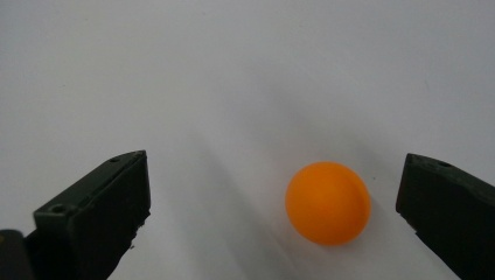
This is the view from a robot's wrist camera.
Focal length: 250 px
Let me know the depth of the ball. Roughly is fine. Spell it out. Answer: eleven centimetres
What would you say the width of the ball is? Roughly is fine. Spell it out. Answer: four centimetres
